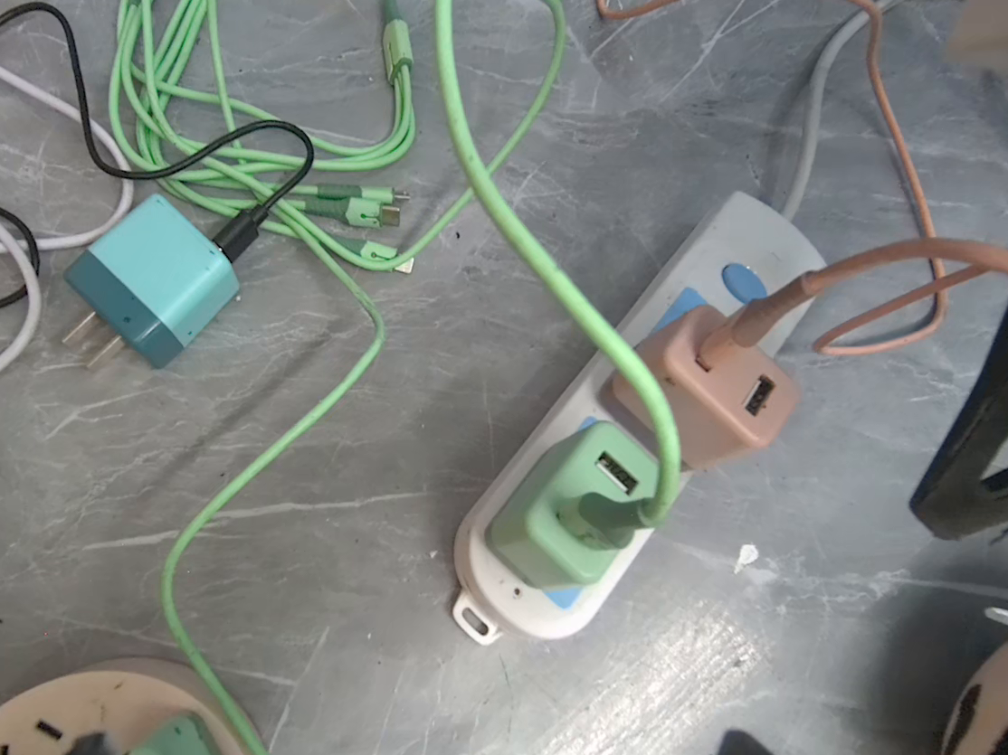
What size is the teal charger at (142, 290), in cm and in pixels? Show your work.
True size ≈ 4.4 cm
Edge pixels: (109, 326), (199, 231)
Size in the image = √((199 - 109)² + (326 - 231)²) = 131 px
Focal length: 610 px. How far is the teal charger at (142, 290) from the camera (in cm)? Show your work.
Distance from the camera = focal length × true size / size in the image = 610 × 4.4 / 131 = 20.5 cm
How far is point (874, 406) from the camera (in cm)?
26.8
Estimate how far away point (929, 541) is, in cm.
25.6
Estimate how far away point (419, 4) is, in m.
0.289
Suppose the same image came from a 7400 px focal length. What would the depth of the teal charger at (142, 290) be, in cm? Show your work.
Distance from the camera = focal length × true size / size in the image = 7400 × 4.4 / 131 = 248.5 cm
